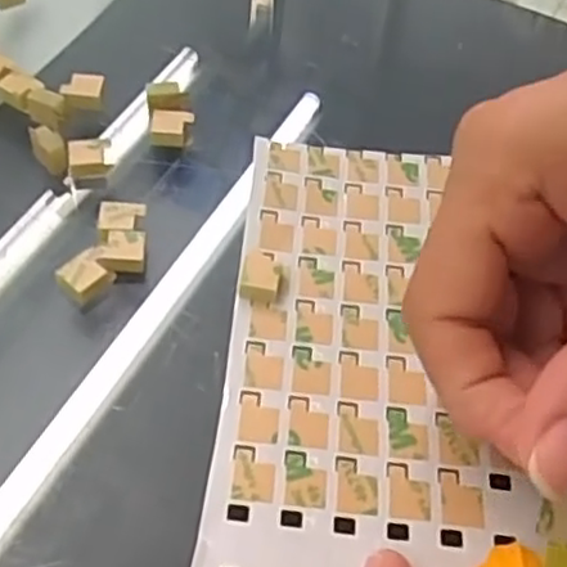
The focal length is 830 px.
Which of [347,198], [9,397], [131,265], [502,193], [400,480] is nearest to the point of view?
[502,193]

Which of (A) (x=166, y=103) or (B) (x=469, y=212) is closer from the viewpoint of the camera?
(B) (x=469, y=212)

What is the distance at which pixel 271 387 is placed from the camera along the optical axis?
204mm

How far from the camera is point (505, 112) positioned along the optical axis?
167 millimetres

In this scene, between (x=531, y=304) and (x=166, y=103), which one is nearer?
(x=531, y=304)

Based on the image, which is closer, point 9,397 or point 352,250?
point 352,250

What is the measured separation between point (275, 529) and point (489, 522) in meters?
0.049

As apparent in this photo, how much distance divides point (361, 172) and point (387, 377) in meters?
0.070

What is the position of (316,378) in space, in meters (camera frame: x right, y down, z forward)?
(0.008, 0.024, 0.207)

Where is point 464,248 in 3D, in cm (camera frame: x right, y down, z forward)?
(3.7, -0.7, 17.0)

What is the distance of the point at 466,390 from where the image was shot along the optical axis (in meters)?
0.173

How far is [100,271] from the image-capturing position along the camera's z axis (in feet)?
0.701

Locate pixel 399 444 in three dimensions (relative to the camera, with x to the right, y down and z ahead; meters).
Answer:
(0.027, 0.038, 0.199)

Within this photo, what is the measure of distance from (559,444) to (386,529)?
46 millimetres

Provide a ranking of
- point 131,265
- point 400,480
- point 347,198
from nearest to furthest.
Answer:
point 400,480, point 131,265, point 347,198

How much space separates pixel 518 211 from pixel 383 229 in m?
0.073

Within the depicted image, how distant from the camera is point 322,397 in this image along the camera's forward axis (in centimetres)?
20.4

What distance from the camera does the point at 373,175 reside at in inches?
9.84

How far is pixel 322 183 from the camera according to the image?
24.6 centimetres

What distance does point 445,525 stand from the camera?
0.618ft

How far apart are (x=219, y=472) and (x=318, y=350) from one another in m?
0.042

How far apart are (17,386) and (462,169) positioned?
0.855 metres

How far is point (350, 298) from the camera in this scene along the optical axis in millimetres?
223
